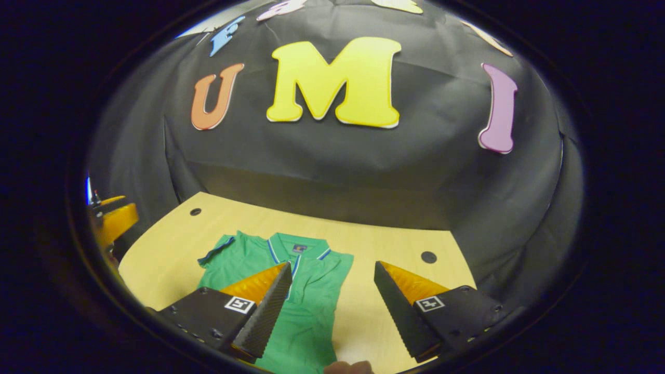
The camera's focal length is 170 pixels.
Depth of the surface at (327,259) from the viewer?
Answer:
0.41 meters
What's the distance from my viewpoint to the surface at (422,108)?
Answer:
0.31 meters
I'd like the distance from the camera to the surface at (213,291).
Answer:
0.06 meters
